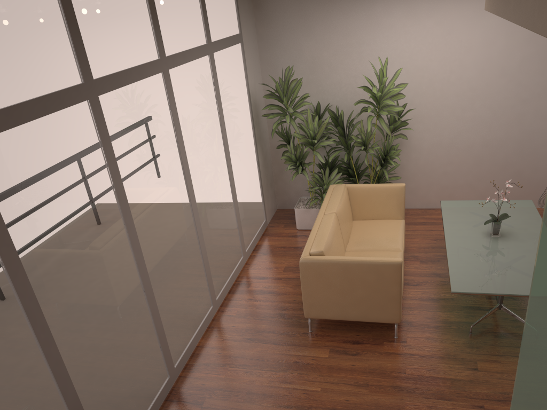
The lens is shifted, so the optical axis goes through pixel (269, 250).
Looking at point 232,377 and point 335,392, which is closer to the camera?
point 335,392

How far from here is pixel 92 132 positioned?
293cm

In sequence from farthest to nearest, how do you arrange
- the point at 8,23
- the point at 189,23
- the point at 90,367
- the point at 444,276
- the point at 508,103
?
the point at 508,103
the point at 444,276
the point at 189,23
the point at 90,367
the point at 8,23

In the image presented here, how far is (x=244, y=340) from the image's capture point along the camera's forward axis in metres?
4.46

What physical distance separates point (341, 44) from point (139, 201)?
3.67m

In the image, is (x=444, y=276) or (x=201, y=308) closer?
(x=201, y=308)

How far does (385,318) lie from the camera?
4.15 m

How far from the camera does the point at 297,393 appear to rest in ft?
12.4

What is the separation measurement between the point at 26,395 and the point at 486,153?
5.69m

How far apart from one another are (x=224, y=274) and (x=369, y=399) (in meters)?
2.12

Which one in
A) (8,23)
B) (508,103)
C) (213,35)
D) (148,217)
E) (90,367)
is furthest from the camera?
(508,103)

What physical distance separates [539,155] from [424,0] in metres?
2.33

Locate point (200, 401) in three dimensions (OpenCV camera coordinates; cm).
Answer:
(-57, 123, 383)

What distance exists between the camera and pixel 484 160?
602cm

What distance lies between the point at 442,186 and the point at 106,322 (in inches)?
191

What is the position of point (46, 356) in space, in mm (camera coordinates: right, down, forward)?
(-1228, 584, 2591)

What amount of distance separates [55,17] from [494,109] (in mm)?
4998

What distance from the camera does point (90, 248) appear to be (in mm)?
2939

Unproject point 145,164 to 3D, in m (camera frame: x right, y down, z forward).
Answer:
(-0.93, -0.64, 3.52)

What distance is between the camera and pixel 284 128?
6485 mm

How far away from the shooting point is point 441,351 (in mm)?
4013

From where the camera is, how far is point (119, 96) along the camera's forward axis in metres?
3.20

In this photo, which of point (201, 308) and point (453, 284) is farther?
point (201, 308)
